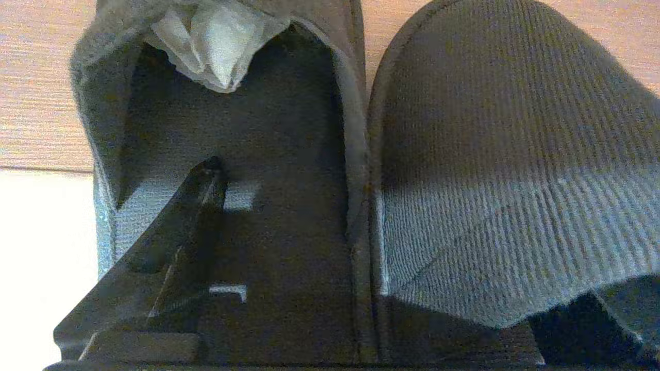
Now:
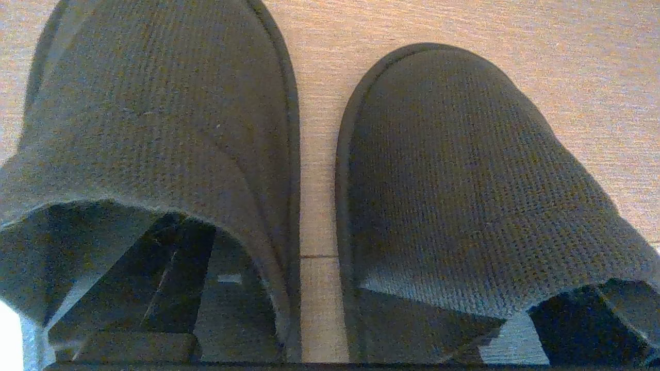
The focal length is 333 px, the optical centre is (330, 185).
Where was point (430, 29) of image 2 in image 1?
out of view
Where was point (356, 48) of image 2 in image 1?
out of view
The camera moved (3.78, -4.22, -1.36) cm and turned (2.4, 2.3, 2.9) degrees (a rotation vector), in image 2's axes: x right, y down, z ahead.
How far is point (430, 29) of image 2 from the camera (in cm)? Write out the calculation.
Same point in image 1: out of view, so can't triangulate
Depth by eye ≈ 19.2 cm
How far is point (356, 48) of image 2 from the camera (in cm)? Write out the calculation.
Same point in image 1: out of view, so can't triangulate
Depth by eye ≈ 17.8 cm
